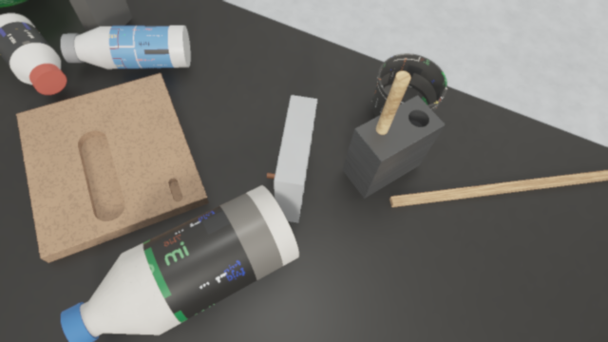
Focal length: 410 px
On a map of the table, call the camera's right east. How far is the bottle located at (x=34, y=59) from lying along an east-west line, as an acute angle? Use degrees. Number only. 48
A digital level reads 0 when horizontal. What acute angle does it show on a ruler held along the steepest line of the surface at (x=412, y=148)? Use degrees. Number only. 89
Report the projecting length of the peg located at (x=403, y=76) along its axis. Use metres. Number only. 0.068
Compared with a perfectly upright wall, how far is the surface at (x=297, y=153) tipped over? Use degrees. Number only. 90
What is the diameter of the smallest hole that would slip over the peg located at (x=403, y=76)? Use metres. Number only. 0.010
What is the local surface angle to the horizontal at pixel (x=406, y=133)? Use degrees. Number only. 0
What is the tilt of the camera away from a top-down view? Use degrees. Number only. 28
